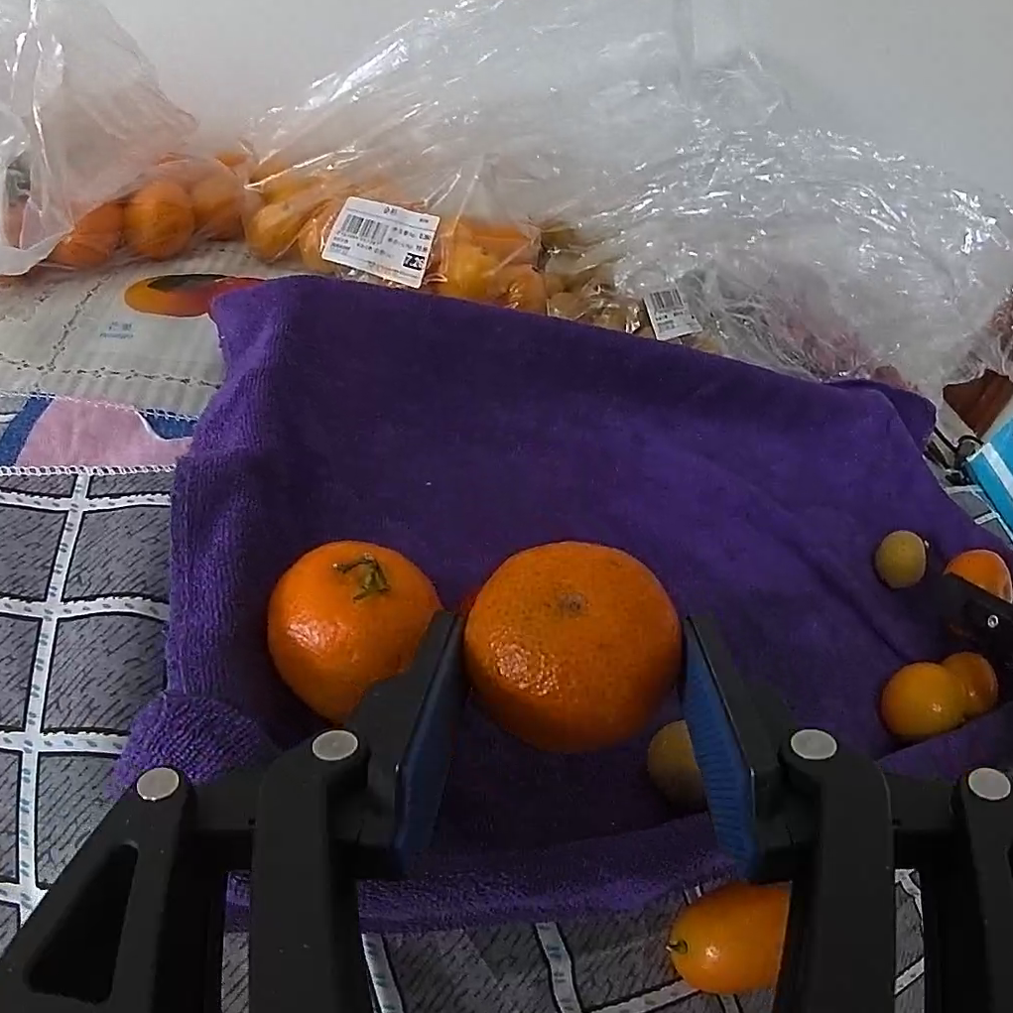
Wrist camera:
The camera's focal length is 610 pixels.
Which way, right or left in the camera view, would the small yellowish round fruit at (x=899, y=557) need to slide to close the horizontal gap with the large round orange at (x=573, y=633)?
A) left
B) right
A) left
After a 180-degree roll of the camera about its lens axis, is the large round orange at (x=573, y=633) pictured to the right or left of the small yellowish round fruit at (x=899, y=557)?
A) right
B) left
A) right
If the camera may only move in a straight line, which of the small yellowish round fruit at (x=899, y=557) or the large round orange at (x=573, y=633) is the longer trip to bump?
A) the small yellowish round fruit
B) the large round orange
A) the small yellowish round fruit
